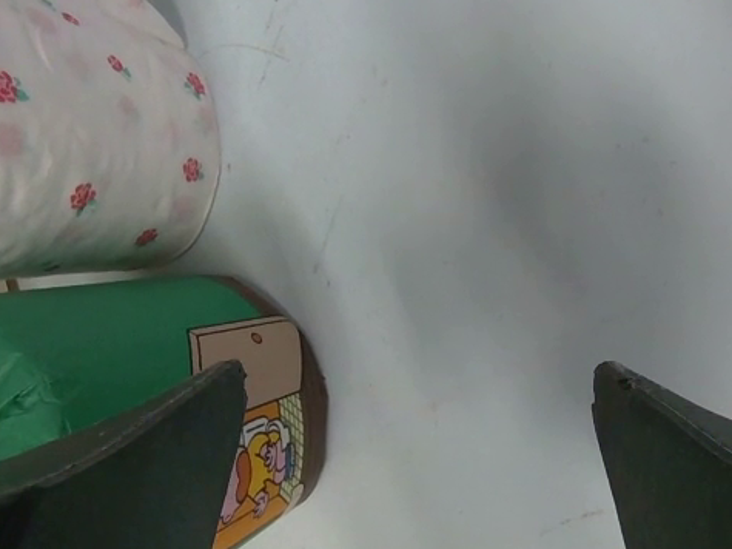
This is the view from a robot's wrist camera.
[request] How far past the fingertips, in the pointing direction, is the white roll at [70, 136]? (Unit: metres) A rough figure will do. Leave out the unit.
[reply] 0.07
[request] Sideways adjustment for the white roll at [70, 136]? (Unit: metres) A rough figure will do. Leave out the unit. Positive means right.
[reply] -0.11
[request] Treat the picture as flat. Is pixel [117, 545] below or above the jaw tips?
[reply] below
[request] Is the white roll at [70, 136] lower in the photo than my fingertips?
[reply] no
